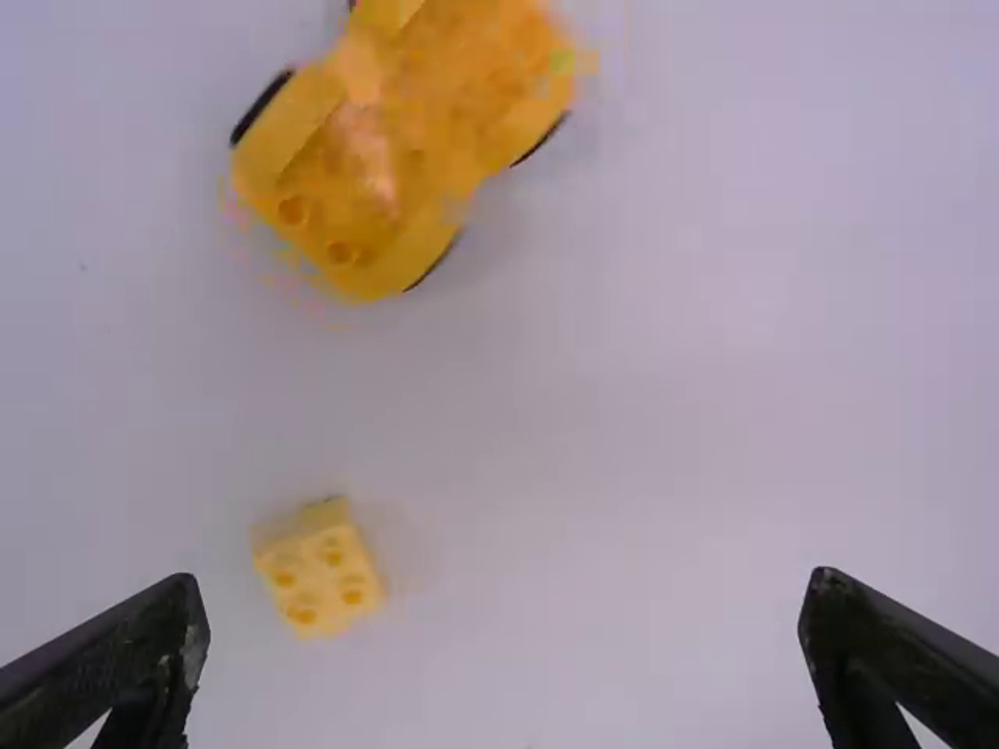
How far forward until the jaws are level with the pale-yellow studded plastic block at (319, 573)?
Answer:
Looking down the gripper's axis, the fingertips are behind the pale-yellow studded plastic block at (319, 573) by 81 millimetres.
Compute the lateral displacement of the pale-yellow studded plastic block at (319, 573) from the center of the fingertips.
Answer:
The left/right gap between the gripper fingers and the pale-yellow studded plastic block at (319, 573) measures 60 millimetres left.
